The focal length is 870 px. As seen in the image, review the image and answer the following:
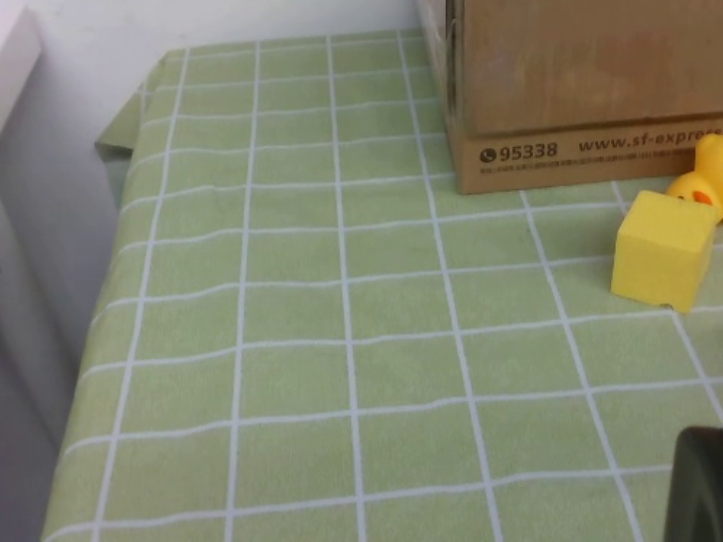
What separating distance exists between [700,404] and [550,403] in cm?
5.8

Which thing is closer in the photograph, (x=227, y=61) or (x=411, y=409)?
(x=411, y=409)

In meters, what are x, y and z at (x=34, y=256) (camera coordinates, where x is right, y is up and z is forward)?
(-0.265, 0.012, 0.726)

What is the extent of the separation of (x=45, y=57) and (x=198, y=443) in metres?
0.373

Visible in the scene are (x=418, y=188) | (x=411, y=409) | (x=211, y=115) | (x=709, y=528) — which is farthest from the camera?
(x=211, y=115)

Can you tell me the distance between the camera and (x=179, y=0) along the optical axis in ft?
1.935

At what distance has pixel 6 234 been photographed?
0.598m

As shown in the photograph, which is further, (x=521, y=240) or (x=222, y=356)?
(x=521, y=240)

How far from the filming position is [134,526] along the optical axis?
0.324 m

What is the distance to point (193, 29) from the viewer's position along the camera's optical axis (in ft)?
1.978

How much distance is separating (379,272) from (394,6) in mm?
255

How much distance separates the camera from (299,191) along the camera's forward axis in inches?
18.44

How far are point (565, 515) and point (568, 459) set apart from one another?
0.078 feet

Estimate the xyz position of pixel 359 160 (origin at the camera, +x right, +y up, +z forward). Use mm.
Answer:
(-1, 61, 485)

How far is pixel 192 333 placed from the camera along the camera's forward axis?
1.294 feet

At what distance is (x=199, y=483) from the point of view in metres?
0.335

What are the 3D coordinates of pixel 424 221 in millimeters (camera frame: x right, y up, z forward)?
(32, 25, 442)

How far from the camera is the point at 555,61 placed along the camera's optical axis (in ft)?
1.320

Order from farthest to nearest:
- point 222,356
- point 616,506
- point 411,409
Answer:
1. point 222,356
2. point 411,409
3. point 616,506

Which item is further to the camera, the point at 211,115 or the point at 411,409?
the point at 211,115

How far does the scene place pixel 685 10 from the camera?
390 mm

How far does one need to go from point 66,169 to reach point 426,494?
17.92 inches

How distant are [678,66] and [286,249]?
0.674 ft
